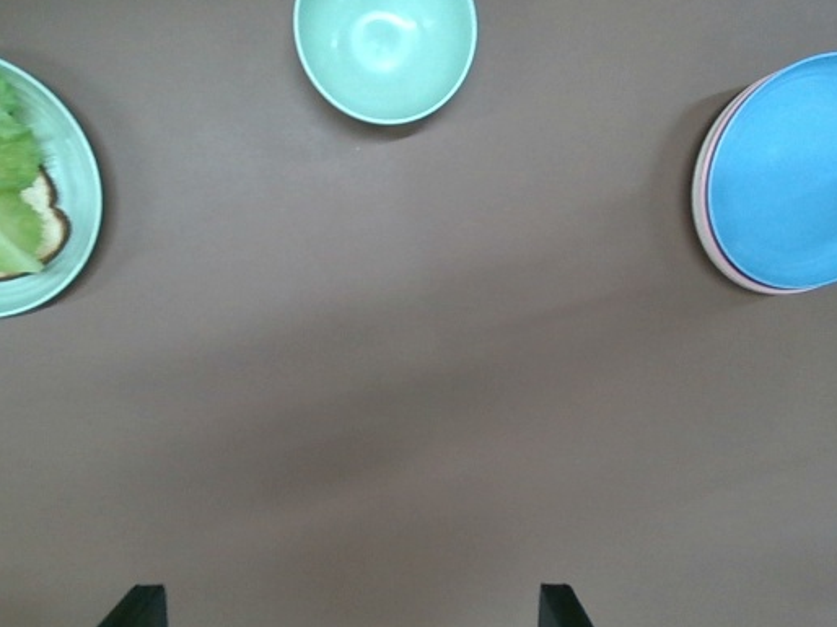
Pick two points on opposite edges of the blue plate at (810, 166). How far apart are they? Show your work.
Actual span ~ 19.7 cm
Edges: (808, 59), (808, 287)
Span in pixels = 287 - 59 = 228 px
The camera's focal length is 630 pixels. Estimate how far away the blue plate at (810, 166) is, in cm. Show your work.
Depth = focal length * actual span / span in pixels = 630 * 19.7 / 228 = 54.4 cm
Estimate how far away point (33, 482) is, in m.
0.552
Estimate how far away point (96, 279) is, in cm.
52.1
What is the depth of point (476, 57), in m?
0.521
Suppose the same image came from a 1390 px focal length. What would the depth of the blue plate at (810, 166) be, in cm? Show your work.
Depth = focal length * actual span / span in pixels = 1390 * 19.7 / 228 = 120.1 cm
